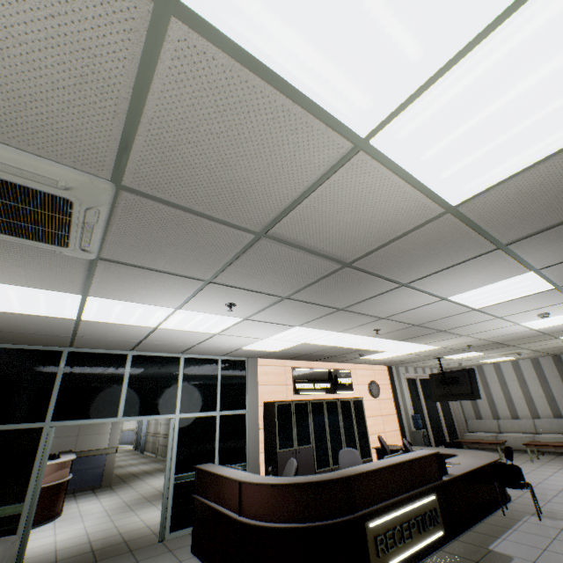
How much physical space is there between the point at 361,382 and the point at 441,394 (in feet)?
7.77

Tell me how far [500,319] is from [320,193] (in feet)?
16.9

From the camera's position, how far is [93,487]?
9094 millimetres

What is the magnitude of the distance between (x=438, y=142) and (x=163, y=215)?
1726 mm

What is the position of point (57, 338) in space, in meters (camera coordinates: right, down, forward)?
(-3.65, 0.93, 4.59)

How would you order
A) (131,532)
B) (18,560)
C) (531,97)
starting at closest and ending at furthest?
(531,97) < (18,560) < (131,532)

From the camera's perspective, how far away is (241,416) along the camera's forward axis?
6.73 metres

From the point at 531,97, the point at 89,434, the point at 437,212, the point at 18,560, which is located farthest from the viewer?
the point at 89,434

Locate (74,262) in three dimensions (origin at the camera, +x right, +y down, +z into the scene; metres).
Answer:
(-1.79, -0.16, 2.43)

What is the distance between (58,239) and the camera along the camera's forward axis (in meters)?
2.01

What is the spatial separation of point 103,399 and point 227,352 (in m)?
2.49

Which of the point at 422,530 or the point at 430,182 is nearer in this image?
the point at 430,182

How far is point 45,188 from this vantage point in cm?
157

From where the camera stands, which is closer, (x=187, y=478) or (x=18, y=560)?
(x=18, y=560)

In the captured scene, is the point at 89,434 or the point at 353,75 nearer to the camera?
the point at 353,75

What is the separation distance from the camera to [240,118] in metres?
1.31

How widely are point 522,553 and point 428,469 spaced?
1.36 metres

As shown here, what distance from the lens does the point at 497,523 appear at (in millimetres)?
4898

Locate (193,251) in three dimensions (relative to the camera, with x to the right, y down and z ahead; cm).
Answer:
(-74, -26, 237)

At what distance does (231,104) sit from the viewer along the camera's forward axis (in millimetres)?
1251

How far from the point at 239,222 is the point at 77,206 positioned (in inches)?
39.0

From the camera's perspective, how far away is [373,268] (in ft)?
9.43

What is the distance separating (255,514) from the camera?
3.57m
